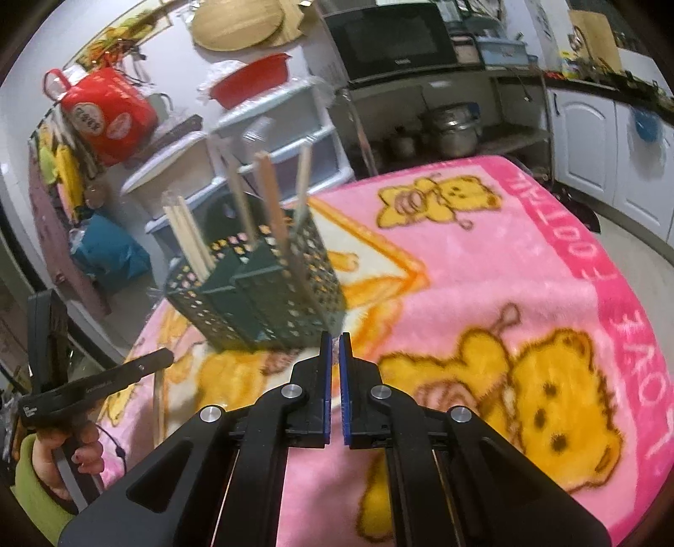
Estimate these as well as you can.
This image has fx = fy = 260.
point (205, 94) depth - 58 centimetres
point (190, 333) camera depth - 36 centimetres
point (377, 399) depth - 8 centimetres
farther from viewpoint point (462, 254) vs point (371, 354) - point (462, 254)
